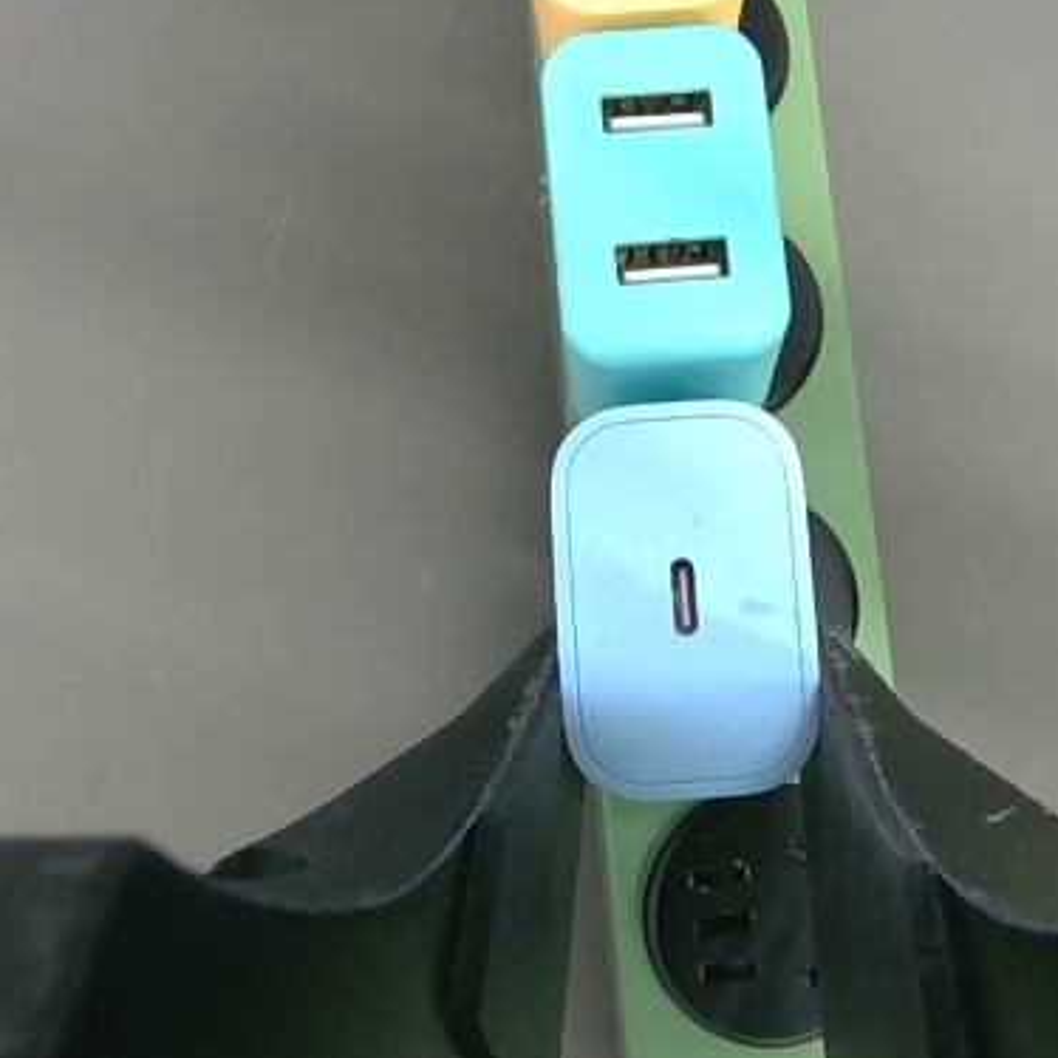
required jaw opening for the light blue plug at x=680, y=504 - 2.9 cm
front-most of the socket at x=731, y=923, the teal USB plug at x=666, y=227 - the teal USB plug
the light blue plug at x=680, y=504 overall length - 4.5 cm
